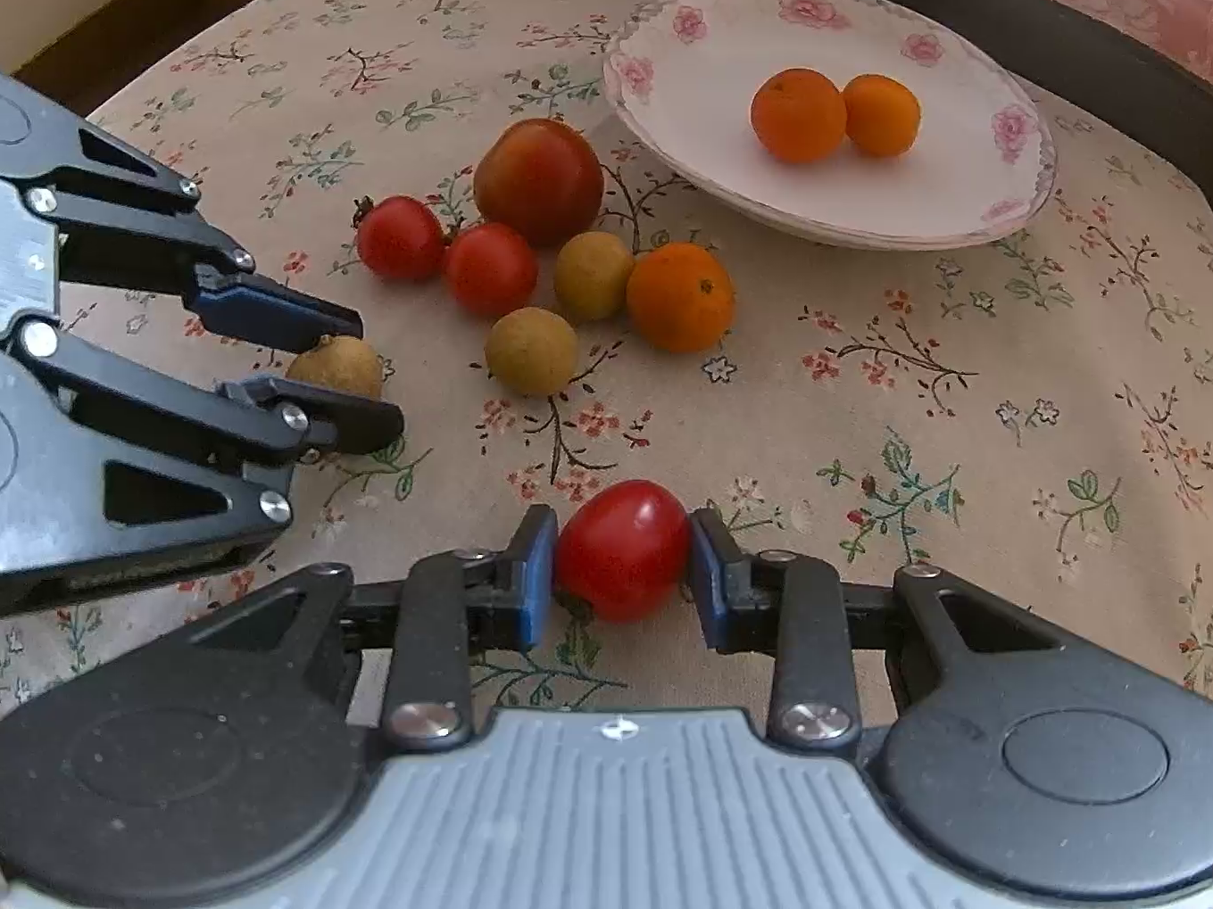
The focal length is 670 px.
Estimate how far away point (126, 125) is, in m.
0.279
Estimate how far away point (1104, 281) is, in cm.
21.9
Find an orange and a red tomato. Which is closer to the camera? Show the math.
Orange: pixel (679, 286), depth: about 18.7 cm
Red tomato: pixel (624, 549), depth: about 13.2 cm
Compare the depths: 13.2 < 18.7
Answer: red tomato
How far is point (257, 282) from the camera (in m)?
0.157
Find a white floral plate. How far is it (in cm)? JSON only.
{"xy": [684, 69], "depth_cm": 26.8}
